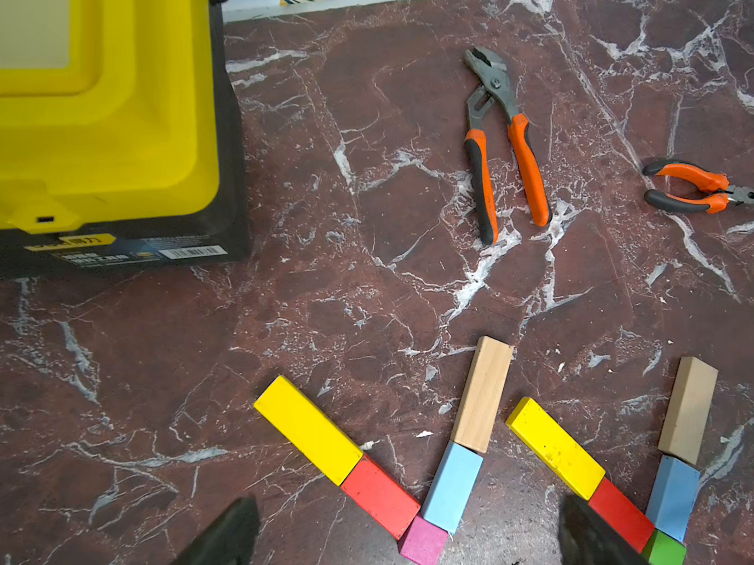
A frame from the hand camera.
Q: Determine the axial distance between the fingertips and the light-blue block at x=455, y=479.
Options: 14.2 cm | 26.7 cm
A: 14.2 cm
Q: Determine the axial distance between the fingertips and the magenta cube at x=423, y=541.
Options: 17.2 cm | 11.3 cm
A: 11.3 cm
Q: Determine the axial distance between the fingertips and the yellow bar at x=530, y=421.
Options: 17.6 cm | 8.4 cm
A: 17.6 cm
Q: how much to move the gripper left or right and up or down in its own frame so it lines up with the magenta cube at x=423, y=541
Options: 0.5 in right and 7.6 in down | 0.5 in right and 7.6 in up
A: 0.5 in right and 7.6 in down
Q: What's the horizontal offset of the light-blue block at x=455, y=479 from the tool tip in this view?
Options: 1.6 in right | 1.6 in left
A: 1.6 in right
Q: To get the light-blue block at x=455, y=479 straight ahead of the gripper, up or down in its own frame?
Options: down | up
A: down
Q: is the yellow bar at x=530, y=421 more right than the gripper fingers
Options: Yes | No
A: Yes
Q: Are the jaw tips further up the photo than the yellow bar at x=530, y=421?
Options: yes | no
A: no
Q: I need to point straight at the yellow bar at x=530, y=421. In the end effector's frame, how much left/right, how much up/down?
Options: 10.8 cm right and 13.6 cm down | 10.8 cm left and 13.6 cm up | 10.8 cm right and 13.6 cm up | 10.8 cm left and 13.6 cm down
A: 10.8 cm right and 13.6 cm down
